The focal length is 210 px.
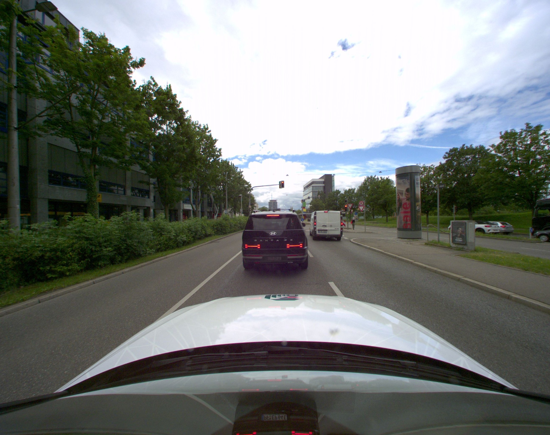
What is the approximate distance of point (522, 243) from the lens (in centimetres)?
1556

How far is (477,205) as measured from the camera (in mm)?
33217

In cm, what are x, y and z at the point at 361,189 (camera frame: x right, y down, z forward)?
(2468, -790, 6145)

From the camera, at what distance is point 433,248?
8.68 metres

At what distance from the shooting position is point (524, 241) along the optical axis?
16476 mm

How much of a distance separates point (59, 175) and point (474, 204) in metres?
53.1

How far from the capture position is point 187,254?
374 inches

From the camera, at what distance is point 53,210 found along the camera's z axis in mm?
16374

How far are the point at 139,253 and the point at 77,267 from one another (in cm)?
240

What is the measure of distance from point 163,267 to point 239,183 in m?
43.0

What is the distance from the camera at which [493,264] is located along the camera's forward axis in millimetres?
5813

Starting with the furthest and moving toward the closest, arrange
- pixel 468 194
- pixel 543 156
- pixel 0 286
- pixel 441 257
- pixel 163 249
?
pixel 468 194, pixel 543 156, pixel 163 249, pixel 441 257, pixel 0 286

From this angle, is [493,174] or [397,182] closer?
[397,182]

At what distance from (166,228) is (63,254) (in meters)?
5.23

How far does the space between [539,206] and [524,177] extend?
17.3 feet

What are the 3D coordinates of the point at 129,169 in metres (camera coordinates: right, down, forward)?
(-10.23, -3.16, 14.10)

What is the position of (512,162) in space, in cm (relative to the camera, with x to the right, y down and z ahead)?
(2407, -542, 2118)

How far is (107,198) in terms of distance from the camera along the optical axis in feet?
60.2

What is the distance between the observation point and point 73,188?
15.5 metres

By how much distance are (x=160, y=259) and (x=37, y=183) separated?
1225cm

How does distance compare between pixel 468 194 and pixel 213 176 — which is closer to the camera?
pixel 213 176

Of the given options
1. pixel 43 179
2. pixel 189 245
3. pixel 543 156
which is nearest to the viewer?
pixel 189 245

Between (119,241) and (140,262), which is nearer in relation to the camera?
(119,241)
